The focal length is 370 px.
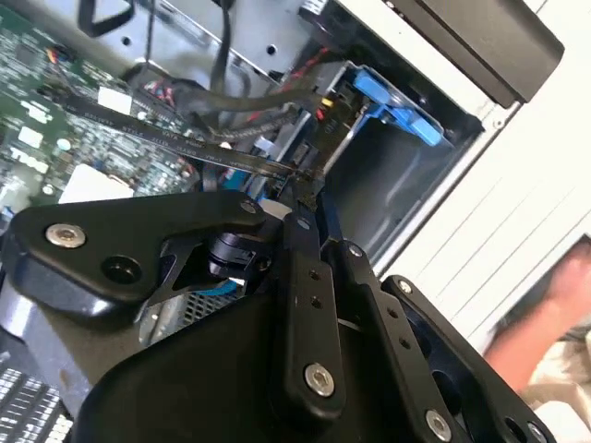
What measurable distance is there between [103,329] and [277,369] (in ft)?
0.106

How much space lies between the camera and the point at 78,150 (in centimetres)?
28.2

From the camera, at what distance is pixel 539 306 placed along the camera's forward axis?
506 mm

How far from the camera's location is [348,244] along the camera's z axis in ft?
0.419

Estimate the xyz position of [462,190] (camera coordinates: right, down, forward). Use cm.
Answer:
(16.8, -3.0, 36.6)

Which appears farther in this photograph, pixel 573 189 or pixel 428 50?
pixel 573 189

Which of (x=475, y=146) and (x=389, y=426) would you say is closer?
(x=389, y=426)

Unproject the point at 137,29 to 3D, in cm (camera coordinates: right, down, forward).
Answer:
(-11.7, -14.1, 26.7)

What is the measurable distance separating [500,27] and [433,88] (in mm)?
33

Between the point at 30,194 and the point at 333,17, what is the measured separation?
10.70 inches

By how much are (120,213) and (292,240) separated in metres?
0.048

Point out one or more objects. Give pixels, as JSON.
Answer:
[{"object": "thin dark flat cable", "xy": [213, 157]}]

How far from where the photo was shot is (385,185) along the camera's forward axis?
223 mm

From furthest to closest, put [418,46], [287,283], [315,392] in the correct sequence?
1. [418,46]
2. [287,283]
3. [315,392]

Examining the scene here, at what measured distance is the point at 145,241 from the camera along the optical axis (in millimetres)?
78

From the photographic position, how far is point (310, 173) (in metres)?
0.159

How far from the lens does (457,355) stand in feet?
0.308

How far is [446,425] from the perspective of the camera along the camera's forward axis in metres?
0.065
